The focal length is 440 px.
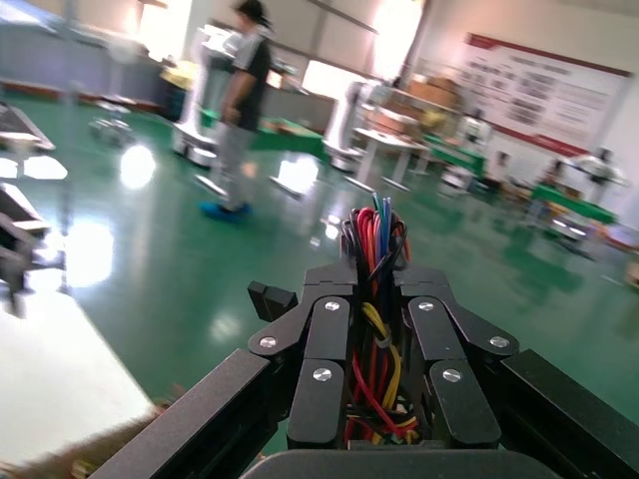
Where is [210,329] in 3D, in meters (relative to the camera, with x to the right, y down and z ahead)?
(-0.492, 0.410, 1.996)

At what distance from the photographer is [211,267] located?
246.7 centimetres

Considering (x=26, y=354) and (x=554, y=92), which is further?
(x=554, y=92)

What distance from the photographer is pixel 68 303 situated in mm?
1063

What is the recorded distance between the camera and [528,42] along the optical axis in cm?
469.0

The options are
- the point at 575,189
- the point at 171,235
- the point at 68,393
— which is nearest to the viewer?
the point at 68,393

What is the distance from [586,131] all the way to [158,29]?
462.0cm

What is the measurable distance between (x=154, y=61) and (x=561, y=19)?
4369 mm

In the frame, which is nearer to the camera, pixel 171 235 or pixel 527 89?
pixel 171 235

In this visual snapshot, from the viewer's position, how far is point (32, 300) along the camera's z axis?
104.6cm

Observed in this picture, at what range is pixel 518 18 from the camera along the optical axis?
15.551ft

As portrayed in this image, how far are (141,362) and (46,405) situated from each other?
0.966 metres

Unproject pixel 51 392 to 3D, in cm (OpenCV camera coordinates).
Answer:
(-49.9, 28.6, 83.0)

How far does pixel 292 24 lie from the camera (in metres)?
4.974

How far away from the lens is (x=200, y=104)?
4023 millimetres

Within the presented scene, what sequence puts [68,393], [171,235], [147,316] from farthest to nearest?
[171,235], [147,316], [68,393]

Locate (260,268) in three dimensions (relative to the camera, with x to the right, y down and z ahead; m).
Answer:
(-0.344, 0.173, 2.574)

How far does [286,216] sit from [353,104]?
1980 mm

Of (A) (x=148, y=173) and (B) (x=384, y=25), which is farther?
(B) (x=384, y=25)

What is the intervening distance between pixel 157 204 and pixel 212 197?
46.7 centimetres

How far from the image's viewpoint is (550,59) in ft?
14.955

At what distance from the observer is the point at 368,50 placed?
5.519 m

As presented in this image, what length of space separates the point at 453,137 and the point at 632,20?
6.637 ft
